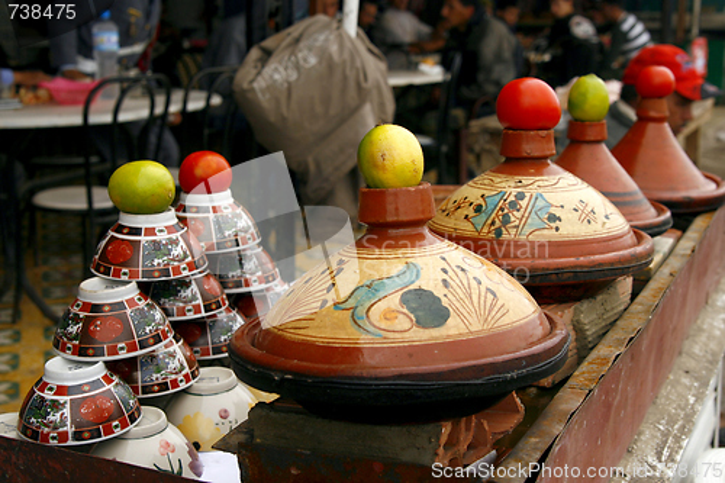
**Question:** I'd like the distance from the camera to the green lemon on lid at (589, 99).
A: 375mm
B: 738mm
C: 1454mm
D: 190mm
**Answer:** C

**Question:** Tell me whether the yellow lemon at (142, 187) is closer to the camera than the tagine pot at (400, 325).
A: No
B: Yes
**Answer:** A

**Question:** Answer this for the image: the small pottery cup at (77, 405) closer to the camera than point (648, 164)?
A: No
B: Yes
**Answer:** B

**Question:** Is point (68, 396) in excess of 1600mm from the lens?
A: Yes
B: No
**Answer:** B

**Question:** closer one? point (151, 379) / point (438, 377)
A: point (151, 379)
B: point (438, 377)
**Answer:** B

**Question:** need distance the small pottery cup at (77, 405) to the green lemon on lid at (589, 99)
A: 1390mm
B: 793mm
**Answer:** B

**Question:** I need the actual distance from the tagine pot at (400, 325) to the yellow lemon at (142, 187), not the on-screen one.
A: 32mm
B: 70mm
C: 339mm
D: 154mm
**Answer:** C

